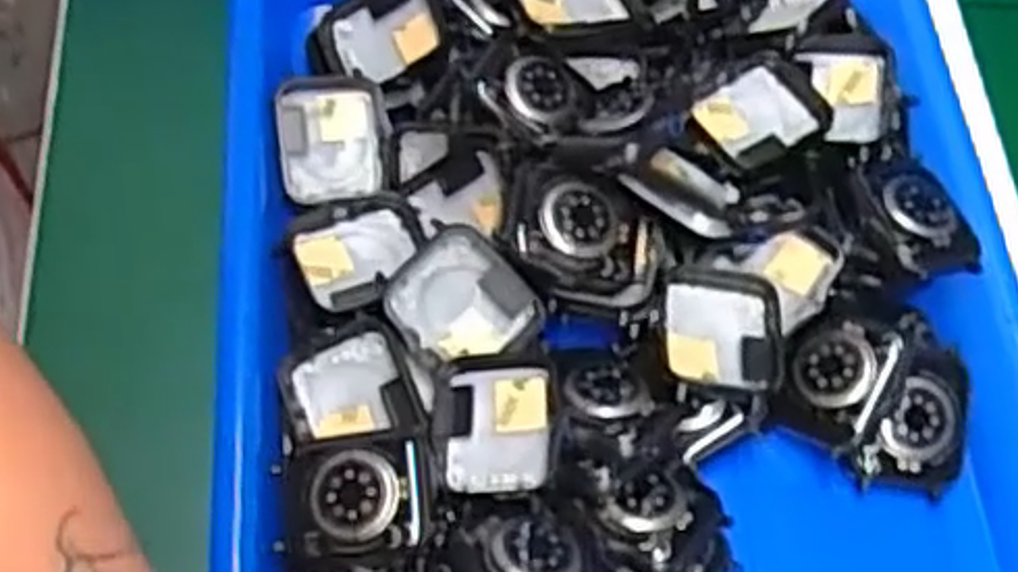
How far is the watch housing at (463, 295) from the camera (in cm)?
38.8
